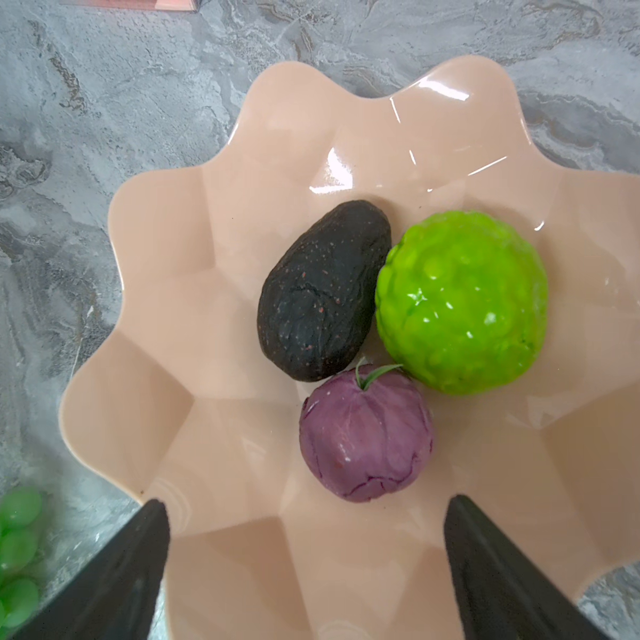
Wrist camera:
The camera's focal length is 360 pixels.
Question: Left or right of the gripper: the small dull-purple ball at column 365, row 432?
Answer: right

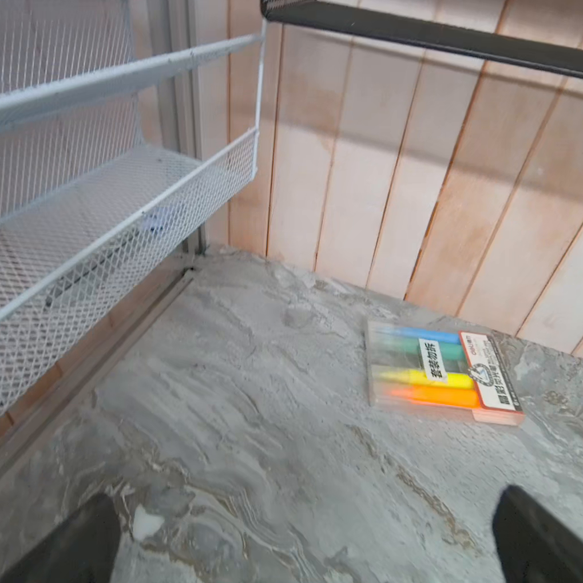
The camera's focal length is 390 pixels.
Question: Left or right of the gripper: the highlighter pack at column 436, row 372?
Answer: right

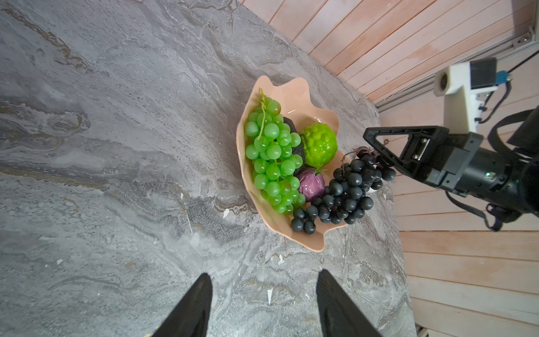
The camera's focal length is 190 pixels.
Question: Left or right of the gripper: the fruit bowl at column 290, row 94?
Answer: right

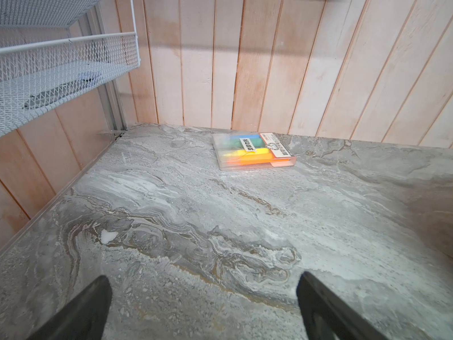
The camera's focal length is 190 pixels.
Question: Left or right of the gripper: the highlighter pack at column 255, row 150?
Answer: right

